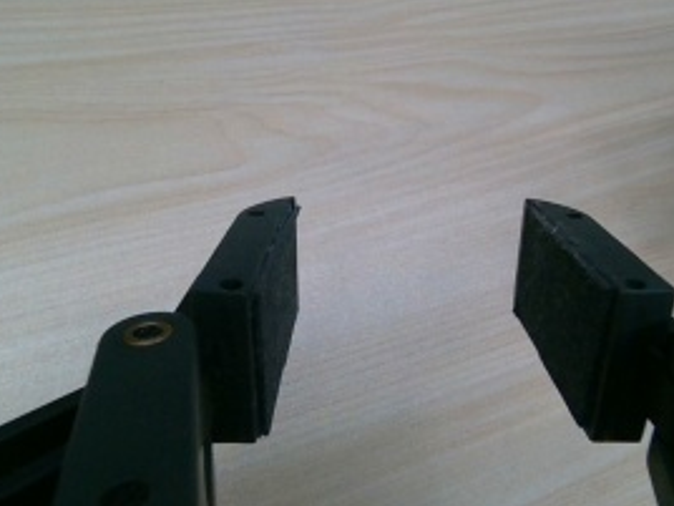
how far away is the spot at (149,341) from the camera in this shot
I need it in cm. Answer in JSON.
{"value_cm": 7.5}
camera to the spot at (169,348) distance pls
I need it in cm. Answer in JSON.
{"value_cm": 7.3}
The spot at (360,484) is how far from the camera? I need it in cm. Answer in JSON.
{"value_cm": 13.6}
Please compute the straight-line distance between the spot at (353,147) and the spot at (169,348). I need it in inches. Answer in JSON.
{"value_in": 5.2}
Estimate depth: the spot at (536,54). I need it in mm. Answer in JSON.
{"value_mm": 238}
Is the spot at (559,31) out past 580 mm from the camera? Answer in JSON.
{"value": false}
